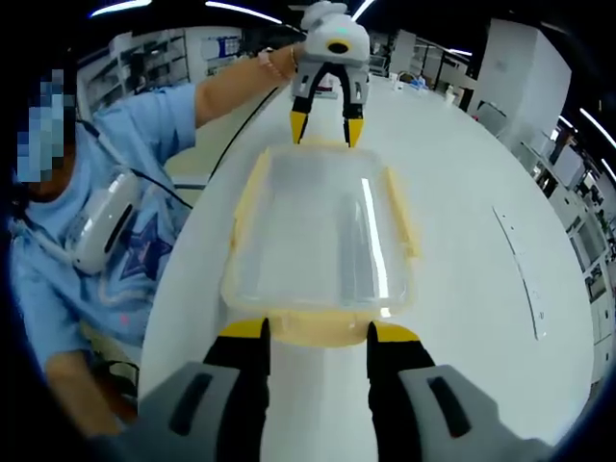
the spot at pixel (314, 388)-the spot at pixel (275, 126) closer to camera:
the spot at pixel (314, 388)
the spot at pixel (265, 88)-the spot at pixel (393, 152) closer to camera:
the spot at pixel (265, 88)
the spot at pixel (320, 390)-the spot at pixel (328, 67) closer to camera:
the spot at pixel (320, 390)
distance camera to the spot at pixel (177, 289):
0.18 meters
Euclidean the spot at pixel (320, 390)–the spot at pixel (265, 88):
0.43 meters
the spot at pixel (314, 388) to the spot at pixel (177, 289) dist:
0.18 meters
